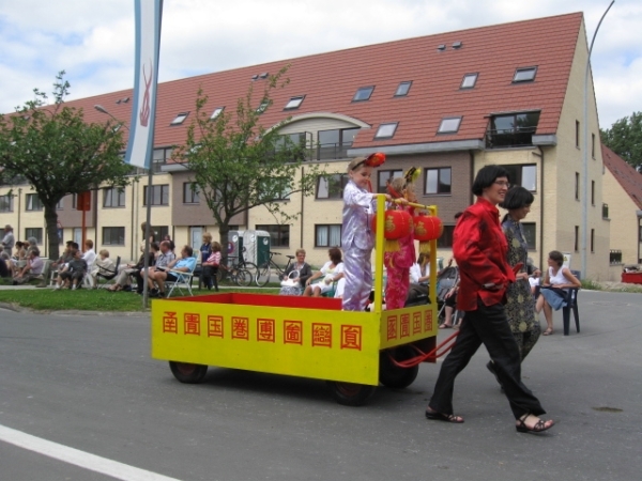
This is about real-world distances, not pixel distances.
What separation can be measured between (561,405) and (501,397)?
559 millimetres

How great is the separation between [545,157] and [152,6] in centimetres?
2344

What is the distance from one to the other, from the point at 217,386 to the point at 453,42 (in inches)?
1405

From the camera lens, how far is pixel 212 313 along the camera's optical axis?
7.02 m

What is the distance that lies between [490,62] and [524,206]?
3218cm

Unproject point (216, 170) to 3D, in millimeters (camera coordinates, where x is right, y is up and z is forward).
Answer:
(-2961, 1989, 20672)

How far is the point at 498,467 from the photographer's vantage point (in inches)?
184

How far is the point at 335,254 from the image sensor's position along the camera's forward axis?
1253cm

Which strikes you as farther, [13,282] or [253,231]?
[253,231]

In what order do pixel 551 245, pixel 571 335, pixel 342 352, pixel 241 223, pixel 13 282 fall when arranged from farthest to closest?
1. pixel 241 223
2. pixel 551 245
3. pixel 13 282
4. pixel 571 335
5. pixel 342 352

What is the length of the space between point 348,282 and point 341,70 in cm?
3731

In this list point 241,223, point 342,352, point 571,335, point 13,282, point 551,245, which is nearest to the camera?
point 342,352

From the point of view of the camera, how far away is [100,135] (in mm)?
20891

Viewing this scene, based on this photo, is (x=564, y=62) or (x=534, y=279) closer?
(x=534, y=279)

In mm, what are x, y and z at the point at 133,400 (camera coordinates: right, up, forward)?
(-1680, -1431, 6516)

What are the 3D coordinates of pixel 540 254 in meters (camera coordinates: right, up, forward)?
(9.86, -0.65, 32.66)

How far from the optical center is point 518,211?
627cm

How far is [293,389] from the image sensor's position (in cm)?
714

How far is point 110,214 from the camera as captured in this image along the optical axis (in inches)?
1903

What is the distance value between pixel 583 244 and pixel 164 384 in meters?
21.0

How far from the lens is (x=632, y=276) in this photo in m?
36.0

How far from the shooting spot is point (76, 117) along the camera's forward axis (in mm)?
21359
